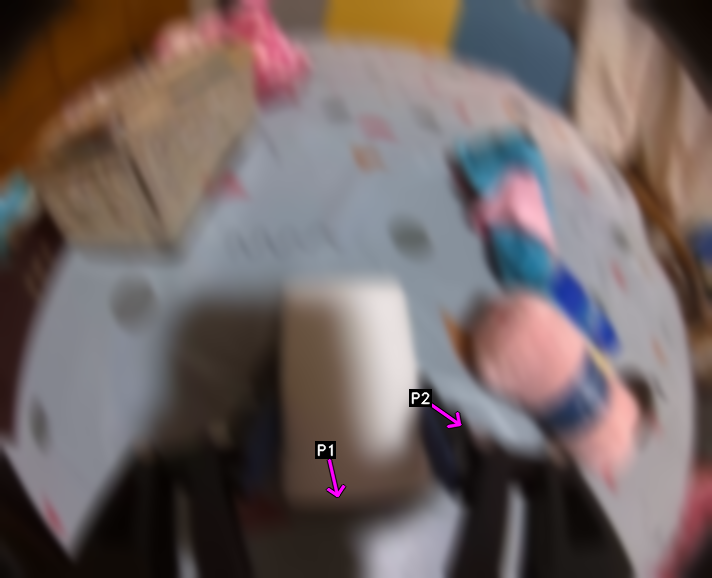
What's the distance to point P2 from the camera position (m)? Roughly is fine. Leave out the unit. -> 0.08
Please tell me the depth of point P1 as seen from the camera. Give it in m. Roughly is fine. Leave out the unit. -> 0.08
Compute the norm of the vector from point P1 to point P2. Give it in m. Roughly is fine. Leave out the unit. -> 0.05
